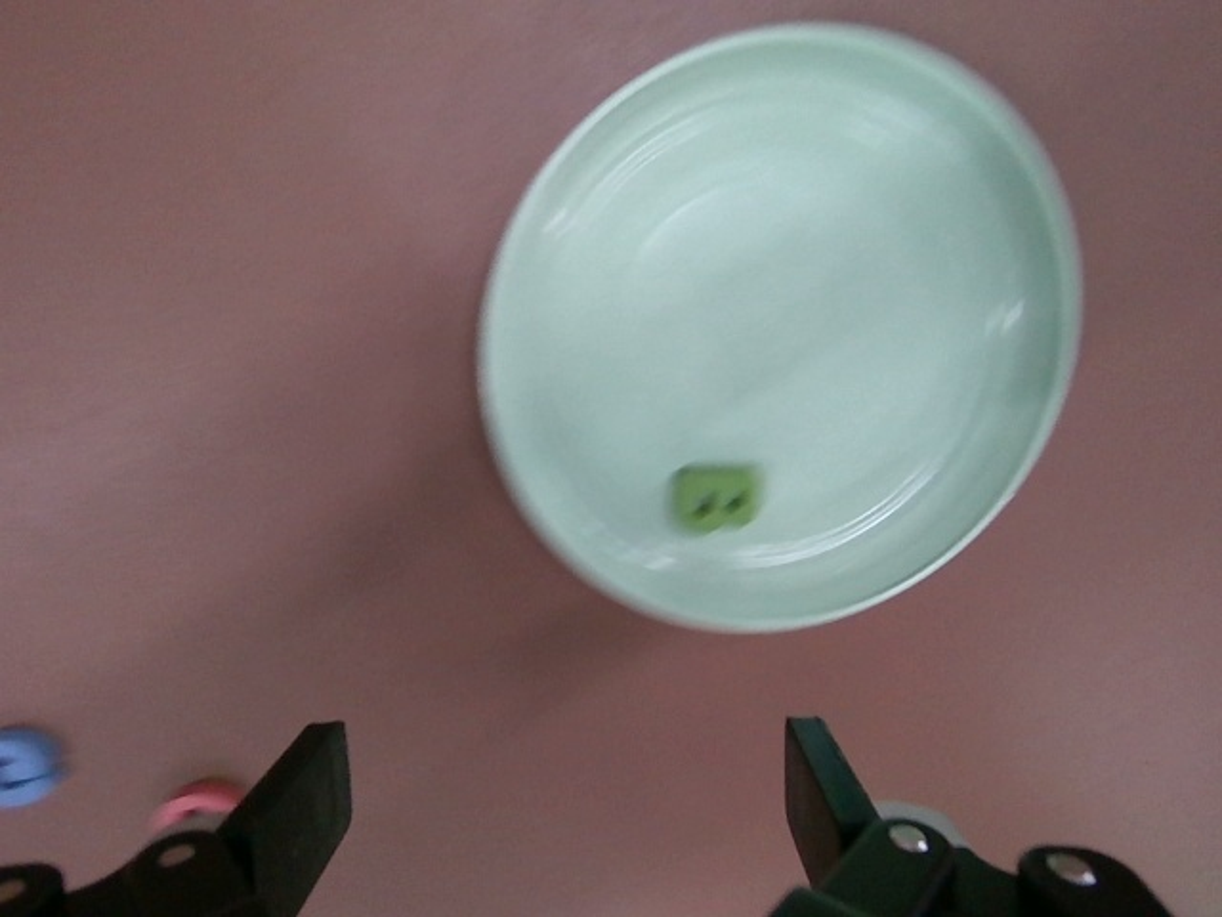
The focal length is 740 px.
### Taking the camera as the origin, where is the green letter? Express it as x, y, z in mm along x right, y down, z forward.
37, 13, 273

